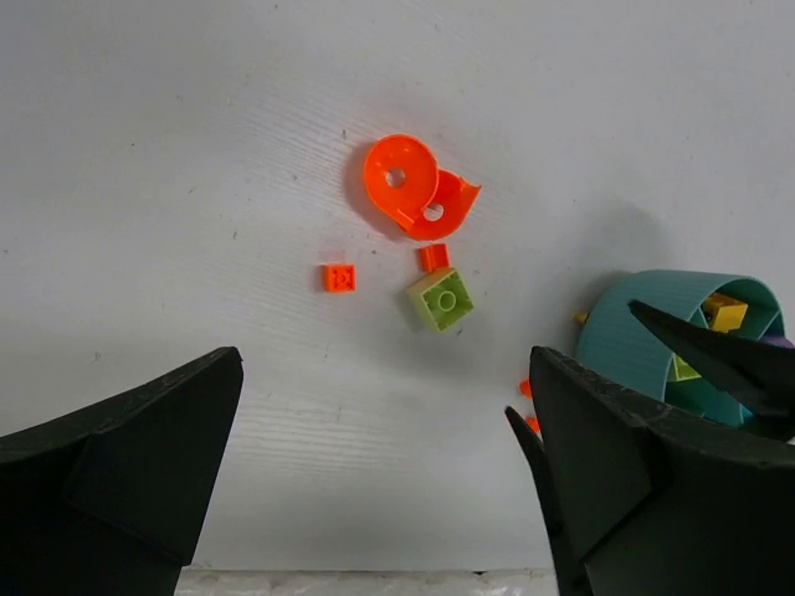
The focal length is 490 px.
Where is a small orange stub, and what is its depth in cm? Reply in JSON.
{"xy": [338, 276], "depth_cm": 28.7}
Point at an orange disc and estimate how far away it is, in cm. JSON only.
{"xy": [401, 170], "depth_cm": 30.0}
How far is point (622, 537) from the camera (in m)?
0.089
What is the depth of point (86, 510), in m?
0.078
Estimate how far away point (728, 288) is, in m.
0.371
